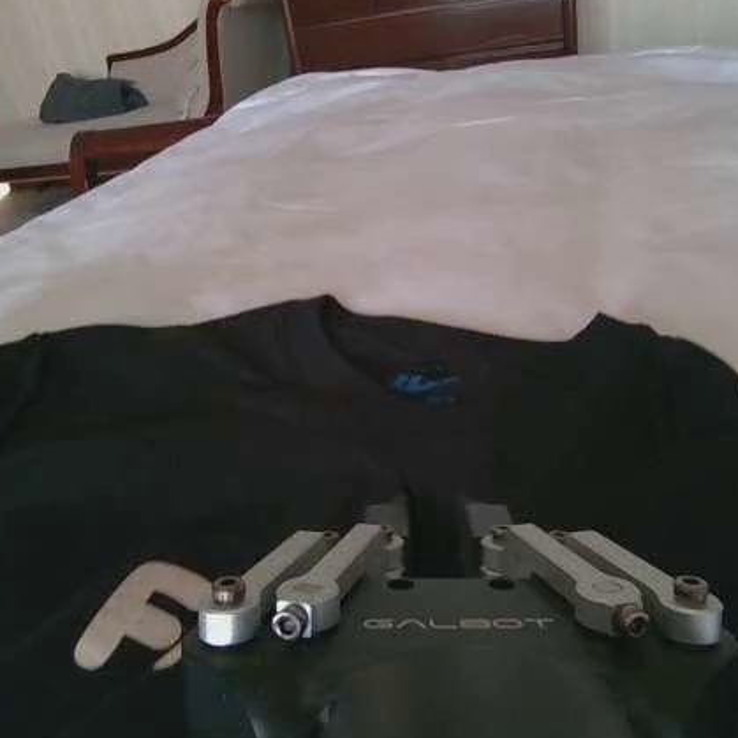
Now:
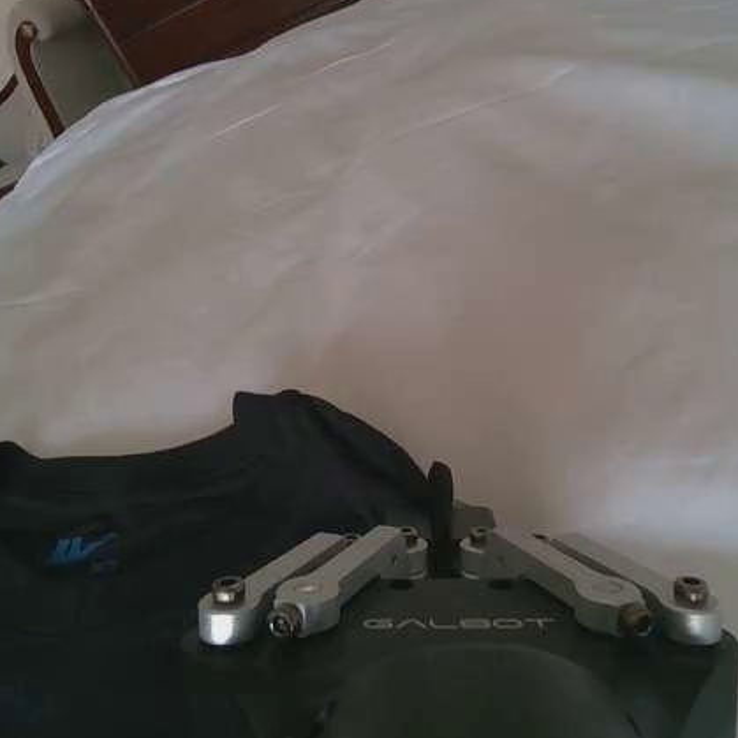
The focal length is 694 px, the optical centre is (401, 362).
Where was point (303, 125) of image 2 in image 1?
[549, 139]
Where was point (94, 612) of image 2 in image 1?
[448, 428]
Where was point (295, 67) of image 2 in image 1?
[519, 93]
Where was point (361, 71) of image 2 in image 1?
[597, 112]
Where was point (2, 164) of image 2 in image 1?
[146, 103]
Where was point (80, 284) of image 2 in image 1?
[342, 206]
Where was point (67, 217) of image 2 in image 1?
[306, 154]
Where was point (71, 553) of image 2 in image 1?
[409, 386]
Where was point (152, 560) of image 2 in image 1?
[496, 406]
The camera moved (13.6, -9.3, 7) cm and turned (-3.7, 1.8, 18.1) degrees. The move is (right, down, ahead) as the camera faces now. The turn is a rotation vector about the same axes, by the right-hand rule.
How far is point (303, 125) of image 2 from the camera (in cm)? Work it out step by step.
In image 1: (549, 139)
Lens distortion: small
Without the rotation = (549, 139) rotated by (3.7, -1.8, -18.1) degrees = (445, 58)
Shift in x = 445 − 303 = 142 px
Pixels from centre = 445 − 401 = 44 px
Depth = (focal length × move right − pixels from centre × move ahead) / shift = (694 × 13.6 − 44 × 7) / 142 = (9438.4 − 308) / 142 = 9130.4 / 142 = 64.3 cm
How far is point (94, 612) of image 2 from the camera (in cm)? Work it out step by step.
In image 1: (448, 428)
Lens distortion: small
Without the rotation = (448, 428) rotated by (3.7, -1.8, -18.1) degrees = (437, 369)
Shift in x = 437 − 94 = 343 px
Pixels from centre = 437 − 401 = 36 px
Depth = (focal length × move right − pixels from centre × move ahead) / shift = (694 × 13.6 − 36 × 7) / 343 = (9438.4 − 252) / 343 = 9186.4 / 343 = 26.8 cm
